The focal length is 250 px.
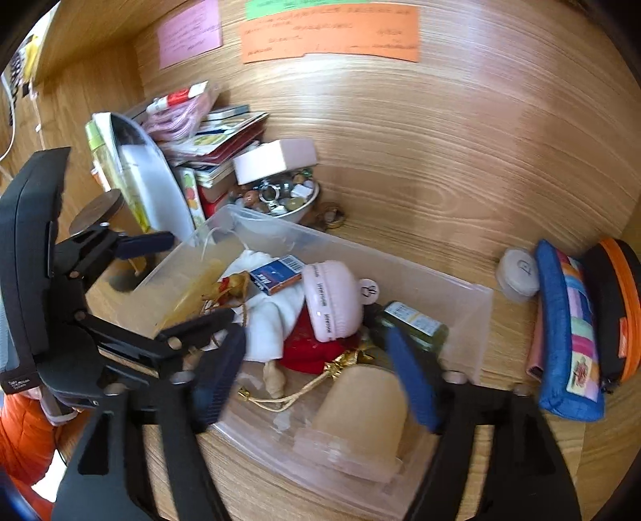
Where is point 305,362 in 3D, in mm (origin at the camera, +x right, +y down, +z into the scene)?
(-9, 76, 185)

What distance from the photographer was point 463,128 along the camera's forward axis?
18.7 centimetres

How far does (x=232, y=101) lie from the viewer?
272 millimetres

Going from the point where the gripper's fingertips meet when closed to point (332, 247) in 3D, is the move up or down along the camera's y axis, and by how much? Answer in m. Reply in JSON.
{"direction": "up", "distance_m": 0.052}

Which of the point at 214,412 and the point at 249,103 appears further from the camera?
the point at 249,103

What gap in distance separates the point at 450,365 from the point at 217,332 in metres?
0.179

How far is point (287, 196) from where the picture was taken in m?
0.271

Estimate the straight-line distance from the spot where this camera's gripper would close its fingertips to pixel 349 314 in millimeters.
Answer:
41

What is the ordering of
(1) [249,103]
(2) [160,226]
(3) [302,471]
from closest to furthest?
(3) [302,471]
(1) [249,103]
(2) [160,226]

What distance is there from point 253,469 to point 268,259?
18.2 cm

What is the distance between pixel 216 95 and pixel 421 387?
0.341 m

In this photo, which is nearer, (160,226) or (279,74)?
(279,74)

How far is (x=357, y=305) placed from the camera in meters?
0.167

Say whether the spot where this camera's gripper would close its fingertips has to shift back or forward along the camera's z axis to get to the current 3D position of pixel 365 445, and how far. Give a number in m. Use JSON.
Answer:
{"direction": "back", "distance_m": 0.026}

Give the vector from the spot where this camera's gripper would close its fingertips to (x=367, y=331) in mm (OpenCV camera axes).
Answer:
(40, 16, 63)

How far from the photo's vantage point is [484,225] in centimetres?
24.5

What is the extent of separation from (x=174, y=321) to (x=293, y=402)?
0.401 feet

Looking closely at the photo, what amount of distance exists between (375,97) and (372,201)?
0.131 meters

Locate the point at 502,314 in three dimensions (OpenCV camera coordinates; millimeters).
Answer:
(206, 53, 214)

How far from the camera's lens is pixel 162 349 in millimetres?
100

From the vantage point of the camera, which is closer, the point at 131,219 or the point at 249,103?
the point at 131,219

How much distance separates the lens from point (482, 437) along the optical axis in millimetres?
137

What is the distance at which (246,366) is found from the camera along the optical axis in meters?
0.201

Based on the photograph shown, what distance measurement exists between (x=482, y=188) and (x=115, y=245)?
0.350 metres

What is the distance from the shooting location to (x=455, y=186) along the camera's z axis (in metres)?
0.236

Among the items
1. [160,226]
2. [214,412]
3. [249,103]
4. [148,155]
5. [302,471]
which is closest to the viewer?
[214,412]

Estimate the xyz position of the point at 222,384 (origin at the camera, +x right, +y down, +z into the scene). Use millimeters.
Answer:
(-32, 40, 73)
